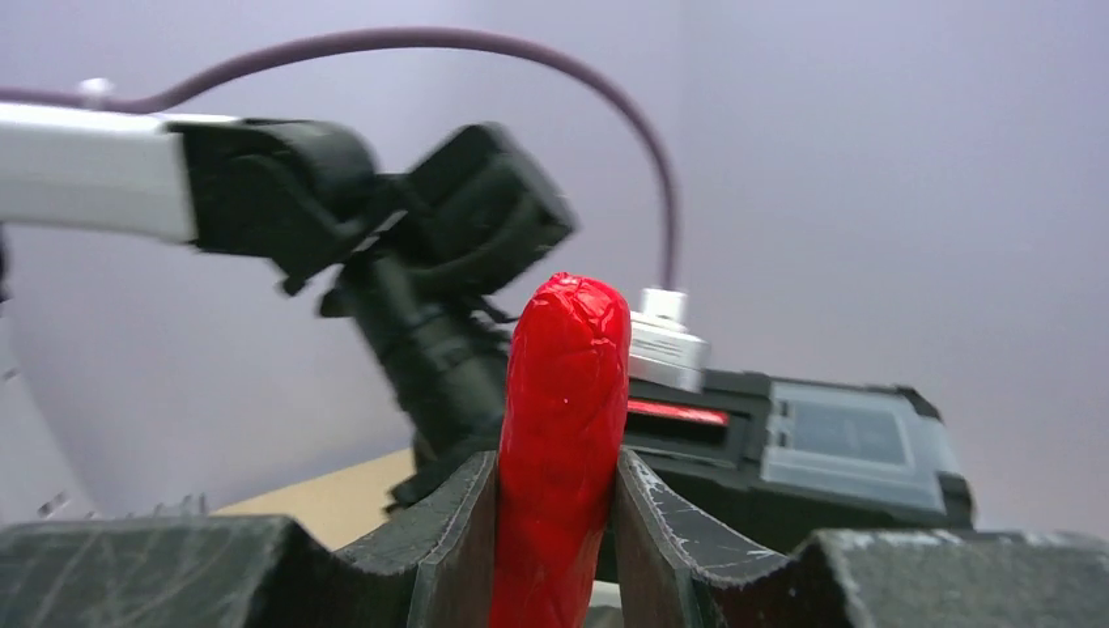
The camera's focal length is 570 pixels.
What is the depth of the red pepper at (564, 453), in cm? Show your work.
Physical size ≈ 2.6 cm
Edges: (500, 446), (615, 460)
Size in pixels = sqrt((615 - 500)^2 + (460 - 446)^2) = 116 px
Distance from the camera = focal length * physical size / size in pixels = 570 * 2.6 / 116 = 12.8 cm
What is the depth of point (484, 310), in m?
0.28
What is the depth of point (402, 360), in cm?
26.0
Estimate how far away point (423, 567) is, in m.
0.07
